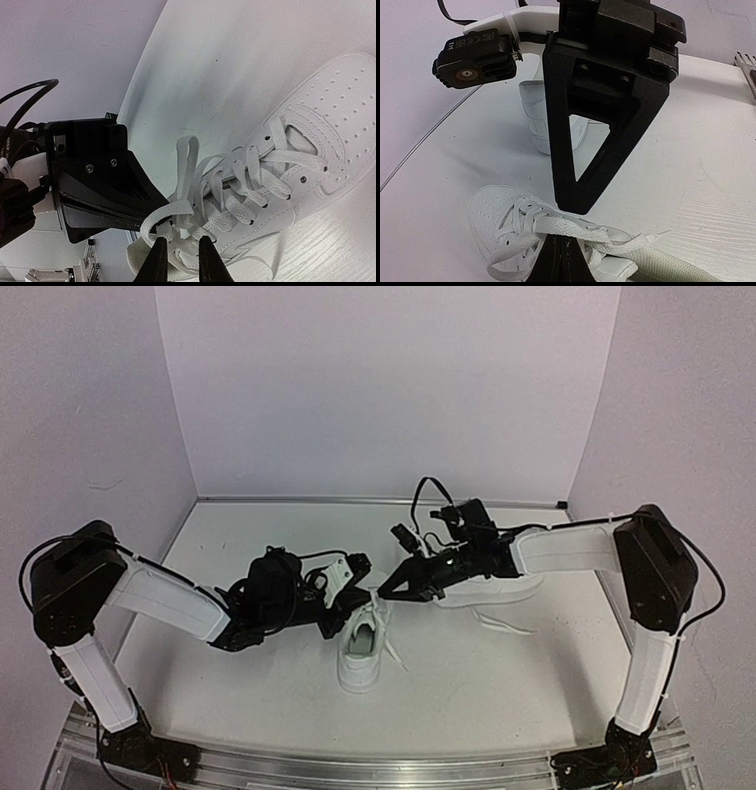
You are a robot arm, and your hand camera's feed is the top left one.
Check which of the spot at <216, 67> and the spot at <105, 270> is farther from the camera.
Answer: the spot at <105, 270>
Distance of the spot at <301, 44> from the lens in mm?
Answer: 172 mm
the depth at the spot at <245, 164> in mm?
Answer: 124 mm
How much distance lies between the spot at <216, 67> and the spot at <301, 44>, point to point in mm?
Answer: 133 mm
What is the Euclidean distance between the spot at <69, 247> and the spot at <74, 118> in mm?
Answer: 1500 mm
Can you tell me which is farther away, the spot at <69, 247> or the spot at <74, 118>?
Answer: the spot at <69, 247>
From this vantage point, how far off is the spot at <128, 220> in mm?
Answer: 109 mm
